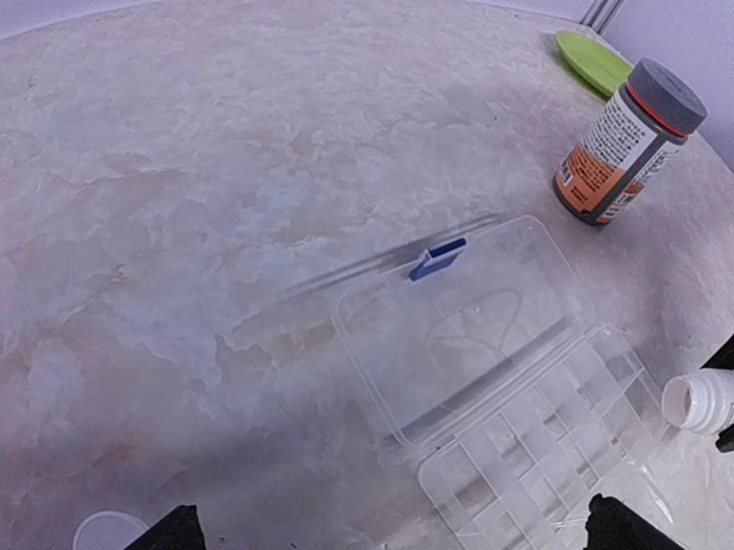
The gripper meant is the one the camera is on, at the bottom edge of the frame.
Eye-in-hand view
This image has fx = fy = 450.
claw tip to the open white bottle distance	16.4 centimeters.
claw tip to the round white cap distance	10.6 centimeters.
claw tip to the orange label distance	23.9 centimeters.
